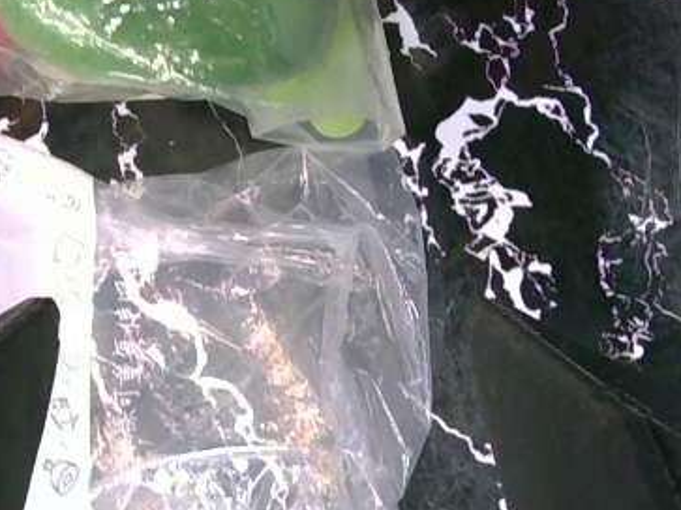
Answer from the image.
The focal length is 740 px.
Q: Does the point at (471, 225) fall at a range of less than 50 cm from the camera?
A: Yes
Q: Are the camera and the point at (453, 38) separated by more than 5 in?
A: Yes
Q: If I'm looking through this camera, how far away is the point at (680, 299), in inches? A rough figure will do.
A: 10 in or so.
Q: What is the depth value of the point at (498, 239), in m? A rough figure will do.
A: Around 0.27 m.
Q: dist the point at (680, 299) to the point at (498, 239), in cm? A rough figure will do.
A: They're about 6 cm apart.
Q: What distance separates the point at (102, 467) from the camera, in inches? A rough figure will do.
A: Close to 9 in.
